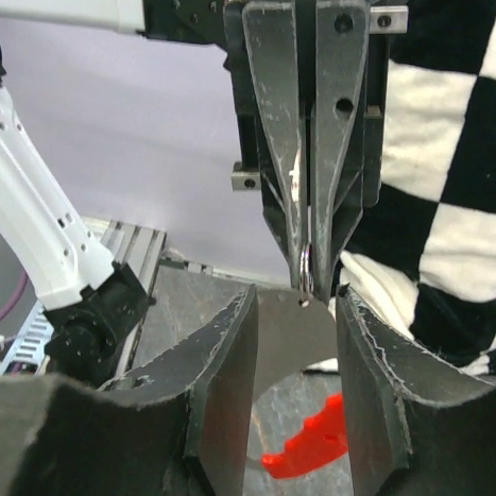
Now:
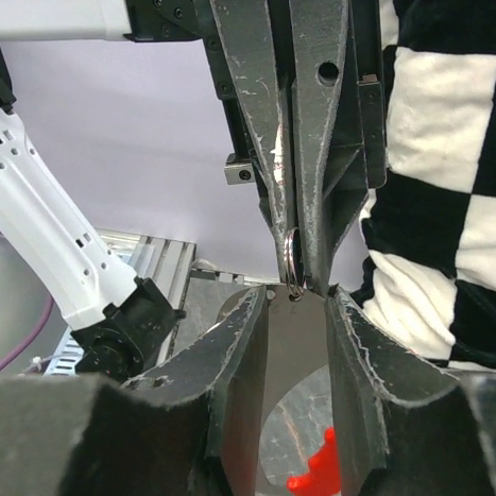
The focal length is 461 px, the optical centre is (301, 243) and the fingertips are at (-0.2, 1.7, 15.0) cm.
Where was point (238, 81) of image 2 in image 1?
[263, 105]
